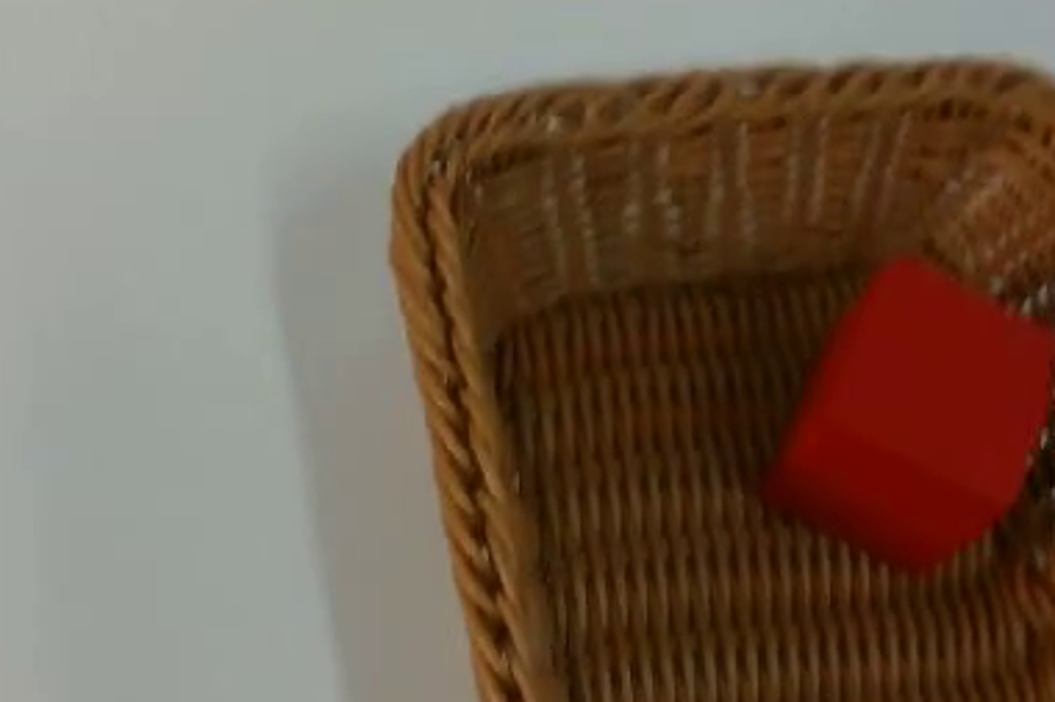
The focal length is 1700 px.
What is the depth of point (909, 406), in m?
0.40
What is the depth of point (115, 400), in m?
0.45
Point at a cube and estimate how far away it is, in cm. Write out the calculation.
Pixel: (917, 428)
Endpoints: (861, 545), (982, 295)
Span in pixels = √((982 - 861)² + (545 - 295)²) = 278 px
True span ≈ 6.8 cm
Depth = focal length × true span / span in pixels = 1700 × 6.8 / 278 = 41.6 cm
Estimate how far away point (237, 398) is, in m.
0.45
